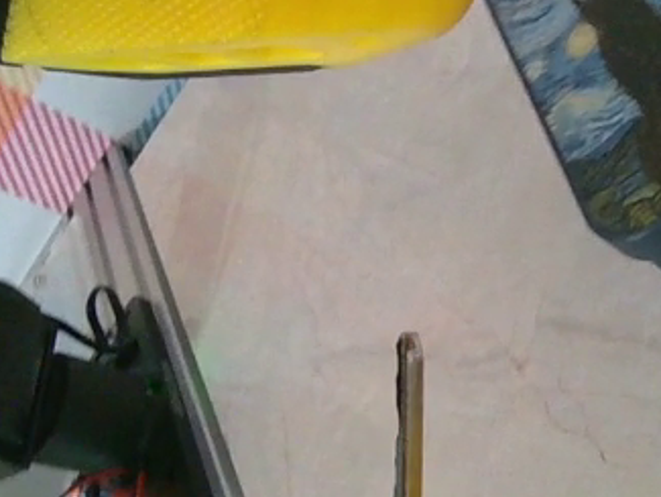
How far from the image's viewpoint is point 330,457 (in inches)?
13.96

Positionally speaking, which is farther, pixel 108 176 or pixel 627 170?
pixel 108 176

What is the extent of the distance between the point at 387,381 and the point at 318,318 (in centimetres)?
6.7

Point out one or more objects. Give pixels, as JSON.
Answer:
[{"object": "key", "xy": [409, 461]}]

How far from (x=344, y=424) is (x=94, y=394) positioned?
0.511 feet

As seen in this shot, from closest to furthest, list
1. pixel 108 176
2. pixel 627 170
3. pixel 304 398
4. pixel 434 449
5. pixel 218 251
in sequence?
pixel 627 170, pixel 434 449, pixel 304 398, pixel 218 251, pixel 108 176

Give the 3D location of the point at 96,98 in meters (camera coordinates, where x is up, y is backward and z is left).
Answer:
(0.124, -0.694, 0.193)

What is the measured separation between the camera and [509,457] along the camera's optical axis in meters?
0.28

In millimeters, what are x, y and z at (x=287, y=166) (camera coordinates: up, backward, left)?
(48, -478, 24)

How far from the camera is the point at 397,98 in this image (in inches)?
16.46

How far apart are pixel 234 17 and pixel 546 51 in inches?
6.84

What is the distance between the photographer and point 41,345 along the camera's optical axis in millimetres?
418

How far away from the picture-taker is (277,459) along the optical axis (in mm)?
384

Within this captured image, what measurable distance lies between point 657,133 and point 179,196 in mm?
428

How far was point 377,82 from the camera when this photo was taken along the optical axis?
1.441 ft

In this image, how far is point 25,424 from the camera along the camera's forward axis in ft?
1.31

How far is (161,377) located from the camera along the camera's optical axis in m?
0.48

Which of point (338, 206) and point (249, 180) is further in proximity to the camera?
point (249, 180)
